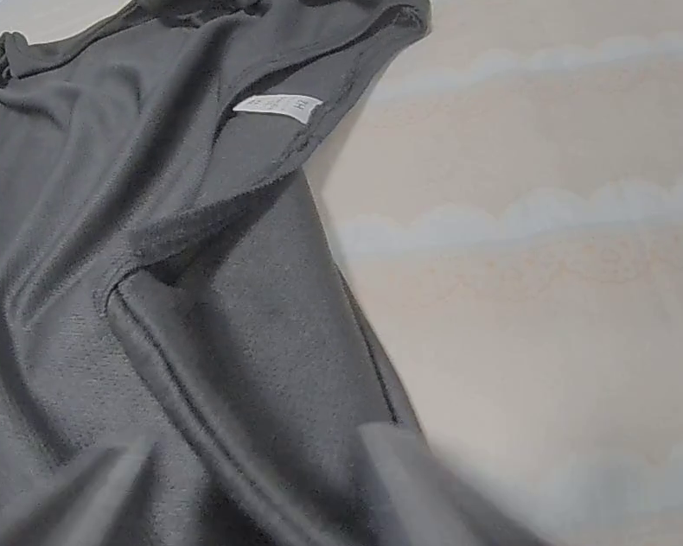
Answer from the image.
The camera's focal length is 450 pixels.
Q1. Is the point at <9, 53> less than 20 inches from the camera? Return JSON.
A1. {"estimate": true}

Q2. What's the distance to the point at <507, 91> from the camera position? Use inches. Return JSON.
A2. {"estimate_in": 6.5}

Q3. Which is nearer to the camera, would you say: the point at <143, 276> or the point at <184, 61>? Return JSON.
A3. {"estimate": "point at <143, 276>"}

Q4. Estimate depth: the point at <530, 393>. Use inches. Return JSON.
A4. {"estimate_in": 4.3}

Q5. How far off is the point at <647, 315> from whoever took this picture? Use inches. Return JSON.
A5. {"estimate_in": 4.4}

Q6. What is the depth value of the point at <633, 383>? Use inches. Return JSON.
A6. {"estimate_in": 4.1}

Q7. Roughly how far is the point at <9, 53> from the point at <143, 276> in the actual scene? Use inches. Return JSON.
A7. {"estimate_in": 14.9}

